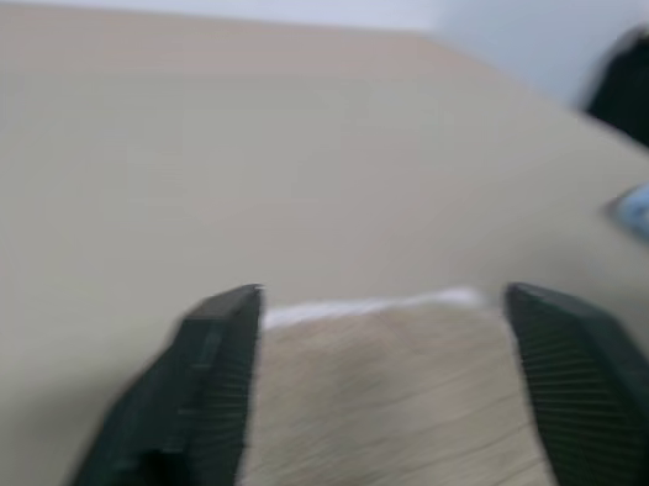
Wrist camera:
What's the camera depth reading for the spot at pixel (184, 326)?
Answer:
approximately 80 millimetres
Need depth of the spot at pixel (562, 477) from the camera.
Answer:
approximately 76 millimetres
Please estimate how far the spot at pixel (184, 326) lies from the spot at pixel (562, 477).
Answer:
approximately 66 millimetres
Which is the far one, the spot at pixel (645, 190) or the spot at pixel (119, 408)?
Answer:
the spot at pixel (645, 190)
Please report the distance between the lens and the spot at pixel (620, 397).
Answer:
approximately 63 millimetres
Depth of the spot at pixel (608, 379) from the viewer?
Answer:
approximately 65 millimetres
Between the spot at pixel (645, 190) and the spot at pixel (620, 397), what's the distance?
Answer:
approximately 410 millimetres
